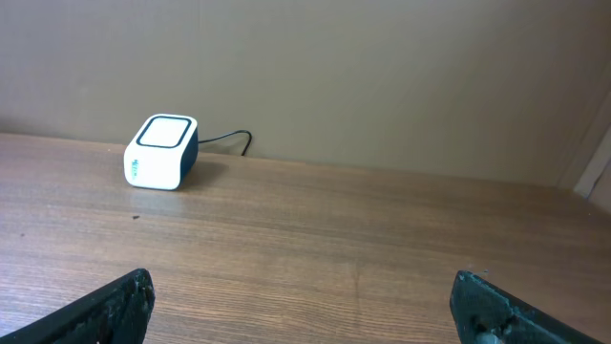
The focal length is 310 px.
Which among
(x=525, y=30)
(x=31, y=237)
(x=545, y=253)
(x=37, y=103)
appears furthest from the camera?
(x=37, y=103)

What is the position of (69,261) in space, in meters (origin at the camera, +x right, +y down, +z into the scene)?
(-0.256, 0.099, 0.336)

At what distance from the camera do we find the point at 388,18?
1.721 ft

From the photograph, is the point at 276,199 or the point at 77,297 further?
the point at 276,199

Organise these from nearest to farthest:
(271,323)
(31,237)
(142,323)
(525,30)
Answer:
(142,323) < (271,323) < (31,237) < (525,30)

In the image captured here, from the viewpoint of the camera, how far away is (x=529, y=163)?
620 mm

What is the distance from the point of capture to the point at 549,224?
504 millimetres

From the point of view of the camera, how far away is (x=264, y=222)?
435 millimetres

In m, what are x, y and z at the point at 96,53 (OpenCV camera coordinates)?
(-0.383, -0.219, 0.570)

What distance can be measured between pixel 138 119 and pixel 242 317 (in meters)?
0.492

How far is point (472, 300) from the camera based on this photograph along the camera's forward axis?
0.084 m

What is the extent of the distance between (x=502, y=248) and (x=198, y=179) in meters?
0.479

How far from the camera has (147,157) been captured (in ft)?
1.535

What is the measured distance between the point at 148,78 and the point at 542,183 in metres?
0.819

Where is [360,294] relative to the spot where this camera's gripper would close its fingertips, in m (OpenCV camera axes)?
(0.062, 0.098, 0.236)

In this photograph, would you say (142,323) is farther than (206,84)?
No

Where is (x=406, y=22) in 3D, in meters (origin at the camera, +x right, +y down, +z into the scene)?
(0.177, -0.253, 0.526)

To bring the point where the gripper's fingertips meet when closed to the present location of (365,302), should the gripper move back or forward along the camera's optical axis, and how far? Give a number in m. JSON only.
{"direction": "forward", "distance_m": 0.227}

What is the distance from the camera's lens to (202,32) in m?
0.547

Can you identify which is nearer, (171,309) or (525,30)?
(171,309)

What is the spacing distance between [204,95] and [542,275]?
601 mm

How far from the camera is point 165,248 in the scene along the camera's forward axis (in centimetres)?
36.8

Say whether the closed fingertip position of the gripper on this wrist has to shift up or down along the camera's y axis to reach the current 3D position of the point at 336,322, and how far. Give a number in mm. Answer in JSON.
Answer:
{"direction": "down", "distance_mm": 111}

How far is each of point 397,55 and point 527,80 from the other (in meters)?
0.242

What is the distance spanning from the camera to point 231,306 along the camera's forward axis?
30.3cm

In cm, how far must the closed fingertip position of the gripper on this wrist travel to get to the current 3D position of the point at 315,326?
22.7

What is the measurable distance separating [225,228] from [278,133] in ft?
0.859
